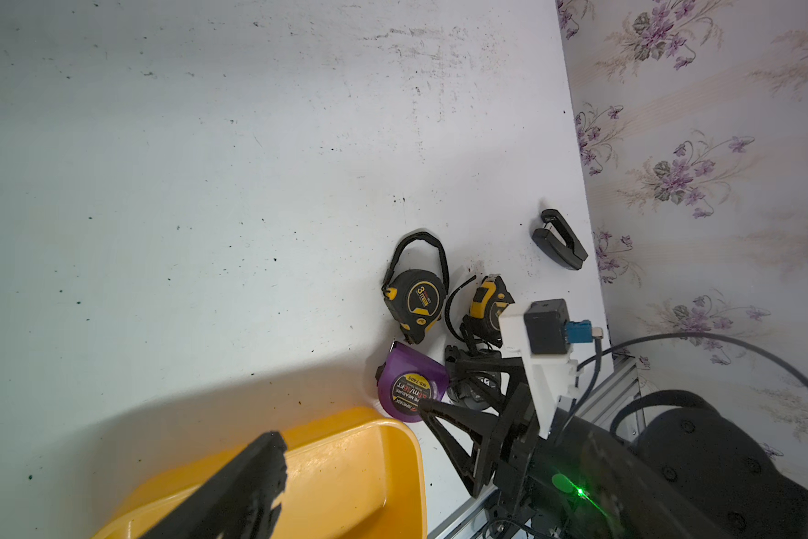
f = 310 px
**Question:** Exercise: find the lateral displacement from the fingertips to the purple tape measure @ column 410, row 386.
**Answer:** 2.4 cm left

**Question:** In gripper-forward terms, how far away is the purple tape measure @ column 410, row 386 from the tips?
**Answer:** 16.7 cm

